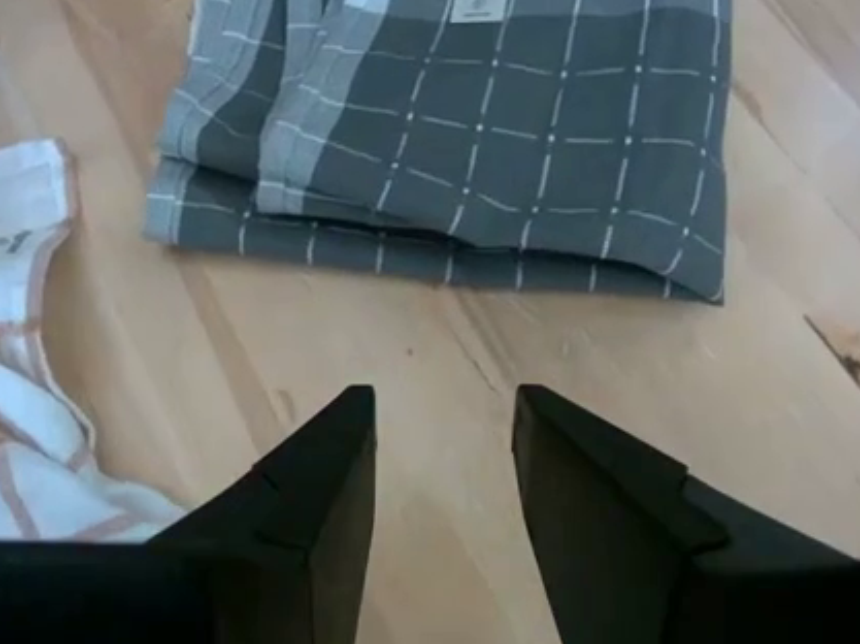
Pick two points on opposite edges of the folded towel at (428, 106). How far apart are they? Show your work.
Real span ~ 23.8 cm
Edge pixels: (171, 99), (725, 116)
Apparent span = sqrt((725 - 171)**2 + (116 - 99)**2) = 554 px
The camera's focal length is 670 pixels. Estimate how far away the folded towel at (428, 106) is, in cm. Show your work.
Distance = focal length * real span / apparent span = 670 * 23.8 / 554 = 28.8 cm
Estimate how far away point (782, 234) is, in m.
0.300
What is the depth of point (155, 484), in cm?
28.6
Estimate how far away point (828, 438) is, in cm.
27.3
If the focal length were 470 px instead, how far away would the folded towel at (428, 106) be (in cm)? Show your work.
Distance = focal length * real span / apparent span = 470 * 23.8 / 554 = 20.2 cm
